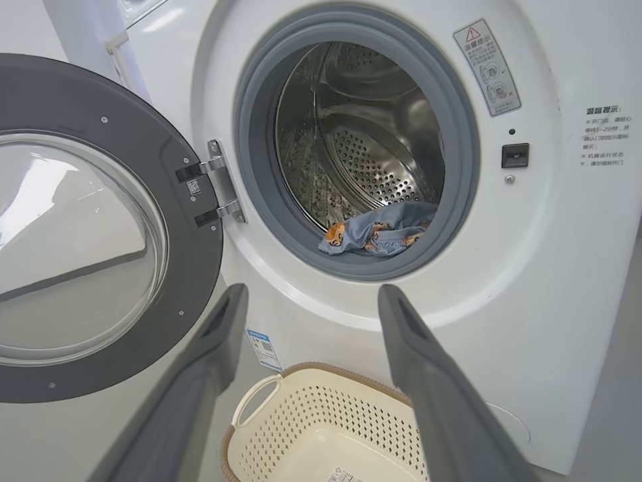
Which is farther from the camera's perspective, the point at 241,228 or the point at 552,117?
the point at 241,228

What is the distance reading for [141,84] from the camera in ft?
1.524

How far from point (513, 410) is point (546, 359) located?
0.097m

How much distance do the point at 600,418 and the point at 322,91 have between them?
0.713m

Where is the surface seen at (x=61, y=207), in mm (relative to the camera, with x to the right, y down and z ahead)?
(-289, -38, 343)

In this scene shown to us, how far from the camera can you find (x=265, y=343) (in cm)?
65.2

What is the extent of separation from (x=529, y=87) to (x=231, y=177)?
372 mm

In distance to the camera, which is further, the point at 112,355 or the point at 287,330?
the point at 287,330

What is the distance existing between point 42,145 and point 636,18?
0.529 meters

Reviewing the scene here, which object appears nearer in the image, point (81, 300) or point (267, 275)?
point (81, 300)

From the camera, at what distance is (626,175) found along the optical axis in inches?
9.72

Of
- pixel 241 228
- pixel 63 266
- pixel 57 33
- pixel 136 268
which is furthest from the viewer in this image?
pixel 57 33

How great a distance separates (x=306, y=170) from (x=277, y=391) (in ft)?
1.389

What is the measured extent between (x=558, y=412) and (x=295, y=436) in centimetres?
37.5

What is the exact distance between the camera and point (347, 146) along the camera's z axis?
688 mm

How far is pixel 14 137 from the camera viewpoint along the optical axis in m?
0.328

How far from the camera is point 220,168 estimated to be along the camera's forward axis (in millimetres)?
471

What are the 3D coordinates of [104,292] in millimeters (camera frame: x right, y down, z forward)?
(-282, 67, 407)

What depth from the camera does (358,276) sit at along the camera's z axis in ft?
1.498

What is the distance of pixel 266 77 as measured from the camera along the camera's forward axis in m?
0.378

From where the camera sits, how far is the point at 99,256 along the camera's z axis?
15.11 inches

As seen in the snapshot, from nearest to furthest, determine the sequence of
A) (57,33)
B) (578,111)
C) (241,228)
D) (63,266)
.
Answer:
1. (578,111)
2. (63,266)
3. (241,228)
4. (57,33)

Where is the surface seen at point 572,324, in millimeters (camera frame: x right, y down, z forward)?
(239, 80, 319)
